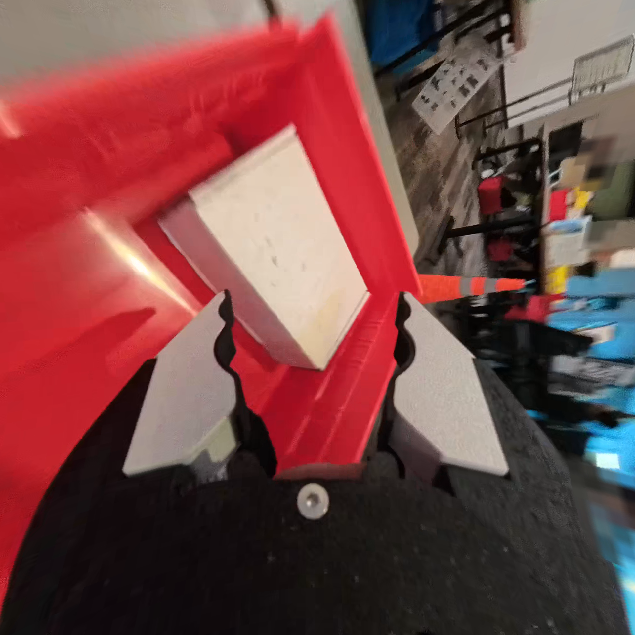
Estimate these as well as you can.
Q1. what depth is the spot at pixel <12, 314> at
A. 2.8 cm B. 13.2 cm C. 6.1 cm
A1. B

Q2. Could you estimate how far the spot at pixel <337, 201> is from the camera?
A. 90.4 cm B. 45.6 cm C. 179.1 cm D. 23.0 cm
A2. D

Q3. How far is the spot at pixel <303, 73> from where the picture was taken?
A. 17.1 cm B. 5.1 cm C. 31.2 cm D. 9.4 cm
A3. A

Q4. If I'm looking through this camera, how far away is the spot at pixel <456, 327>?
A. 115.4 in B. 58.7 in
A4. A

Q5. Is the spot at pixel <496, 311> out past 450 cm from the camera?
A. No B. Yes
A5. A

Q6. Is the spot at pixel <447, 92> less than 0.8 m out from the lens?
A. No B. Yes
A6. A

